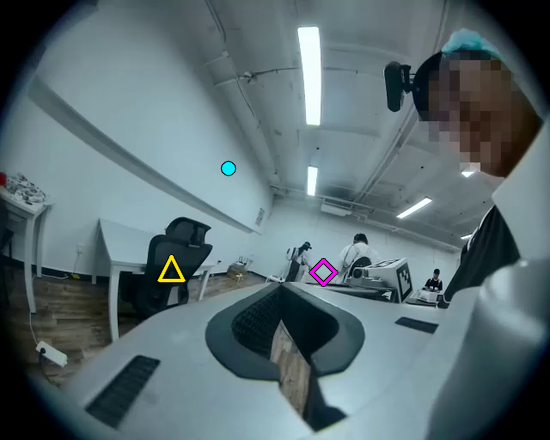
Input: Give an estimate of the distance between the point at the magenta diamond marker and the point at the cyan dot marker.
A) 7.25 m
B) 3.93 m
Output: B
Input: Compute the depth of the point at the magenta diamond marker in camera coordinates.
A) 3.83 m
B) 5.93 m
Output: A
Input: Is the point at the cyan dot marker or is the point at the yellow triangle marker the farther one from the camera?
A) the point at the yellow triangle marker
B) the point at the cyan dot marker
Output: B
